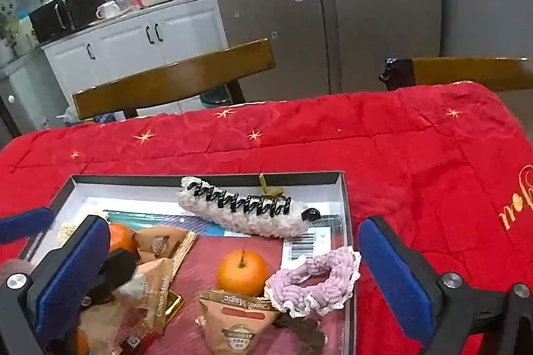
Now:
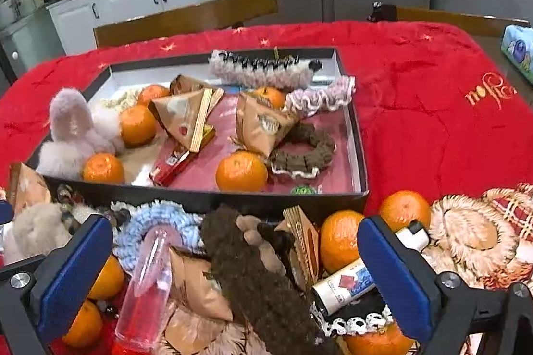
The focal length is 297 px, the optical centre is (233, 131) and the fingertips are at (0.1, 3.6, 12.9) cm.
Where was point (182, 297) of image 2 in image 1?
out of view
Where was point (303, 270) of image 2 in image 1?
out of view
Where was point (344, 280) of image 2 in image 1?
out of view
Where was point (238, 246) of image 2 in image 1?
out of view
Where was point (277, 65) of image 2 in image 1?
[261, 209]
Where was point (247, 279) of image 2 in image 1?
out of view
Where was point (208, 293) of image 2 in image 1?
out of view
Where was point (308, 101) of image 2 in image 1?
[292, 306]
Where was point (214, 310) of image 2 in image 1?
out of view
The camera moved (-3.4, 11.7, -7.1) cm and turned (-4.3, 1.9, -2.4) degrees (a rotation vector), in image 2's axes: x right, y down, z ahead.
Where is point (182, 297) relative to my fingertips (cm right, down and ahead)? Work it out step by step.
Match in image 1: out of view, so can't triangulate
Estimated depth ~ 15.1 cm
Right of the camera ~ -2.9 cm
Down from the camera ~ 9.6 cm
Offset = (right, down, depth) - fingertips = (-2.9, 9.6, 15.1) - (0.1, 3.6, 12.9) = (-3.0, 6.0, 2.2) cm
If I closed now, would that point be between the fingertips? no
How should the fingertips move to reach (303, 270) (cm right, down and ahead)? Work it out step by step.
Match in image 1: out of view, so can't triangulate
Estimated depth ~ 14.8 cm
Right of the camera ~ 3.8 cm
Down from the camera ~ 7.6 cm
Offset = (right, down, depth) - fingertips = (3.8, 7.6, 14.8) - (0.1, 3.6, 12.9) = (3.7, 4.0, 1.9) cm
If I closed now, would that point be between the fingertips? no
